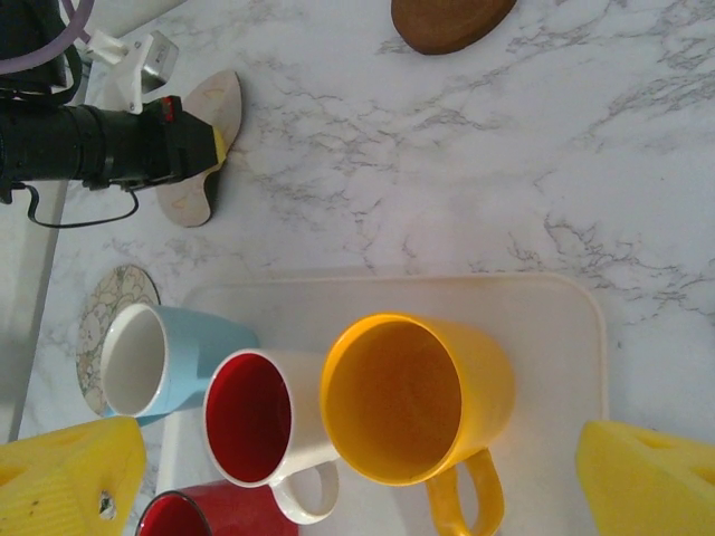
From the camera's view, does putting your hand on the left side of the yellow cup at pixel (391,396) and pushing move the yellow cup at pixel (391,396) toward the blue cup at pixel (168,357)?
=> no
Looking from the camera, where would a wedge on the yellow cup at pixel (391,396) stop it from drifting sideways into the red-lined cup at pixel (251,430), left or right?
=> left
From the camera's view, to which side is the blue cup at pixel (168,357) displaced from the gripper, left or right?
=> left
